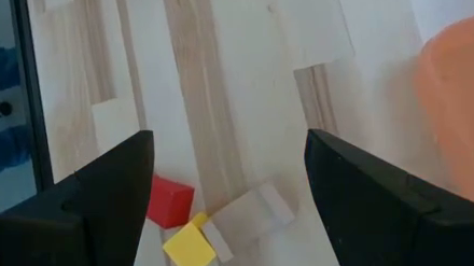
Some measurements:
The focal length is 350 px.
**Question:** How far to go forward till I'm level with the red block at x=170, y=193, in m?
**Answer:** About 0.130 meters.

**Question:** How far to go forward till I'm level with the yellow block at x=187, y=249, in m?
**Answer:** About 0.098 meters.

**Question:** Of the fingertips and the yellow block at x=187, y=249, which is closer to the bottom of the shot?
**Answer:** The yellow block at x=187, y=249.

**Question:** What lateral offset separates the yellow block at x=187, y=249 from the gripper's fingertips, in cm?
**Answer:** Left by 1.8 centimeters.

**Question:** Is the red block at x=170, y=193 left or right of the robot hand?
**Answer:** Left.

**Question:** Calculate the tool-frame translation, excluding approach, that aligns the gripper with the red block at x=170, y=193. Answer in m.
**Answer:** Left by 0.032 meters and down by 0.118 meters.

